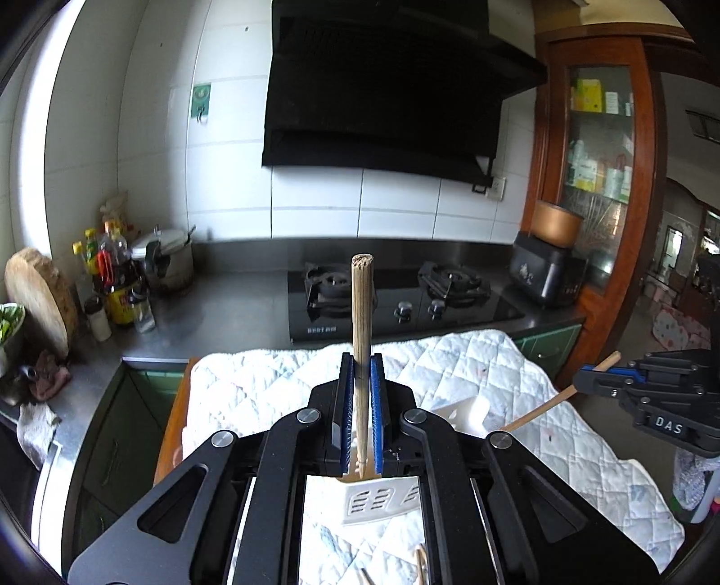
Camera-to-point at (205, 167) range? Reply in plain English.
The distance from the camera to the point at (205, 167) is 31.1 inches.
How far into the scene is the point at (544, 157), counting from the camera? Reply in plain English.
From the lens, the point at (544, 157) is about 39.7 inches away.
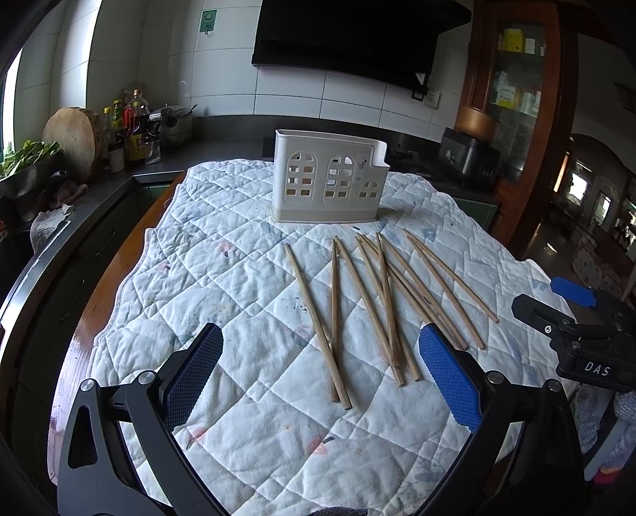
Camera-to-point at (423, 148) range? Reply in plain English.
The distance from the camera to the point at (423, 148) is 49.5 inches.
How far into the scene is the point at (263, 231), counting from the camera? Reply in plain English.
From the lens, the point at (263, 231) is about 14.4 inches away.
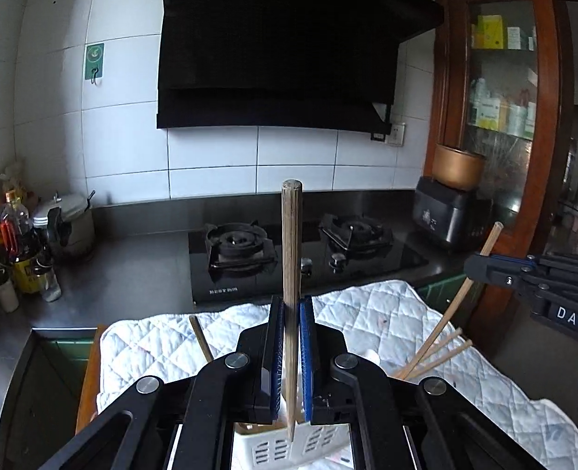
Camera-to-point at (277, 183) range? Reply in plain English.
The distance from the camera to the point at (277, 183) is 43.6 inches.
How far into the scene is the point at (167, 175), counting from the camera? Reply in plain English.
From the lens, the point at (167, 175) is about 37.4 inches away.
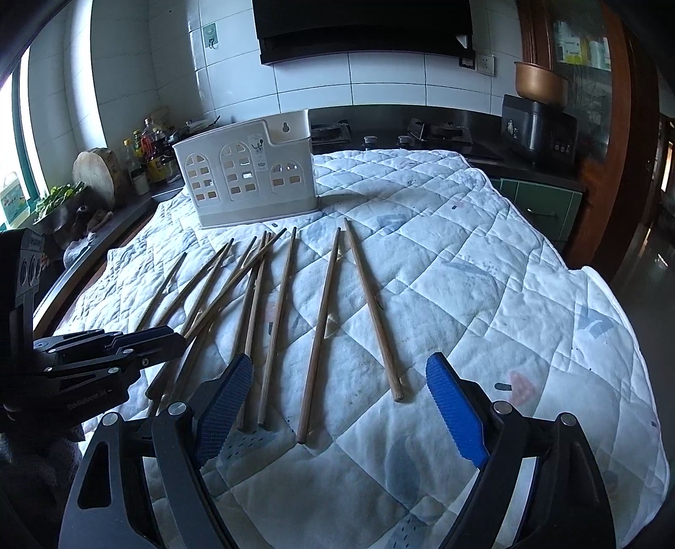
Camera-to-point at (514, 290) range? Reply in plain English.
The distance from the camera to the point at (514, 290) is 8.2 inches.
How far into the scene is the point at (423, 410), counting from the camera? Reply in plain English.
From the lens, the point at (423, 410) is about 5.7 inches away.
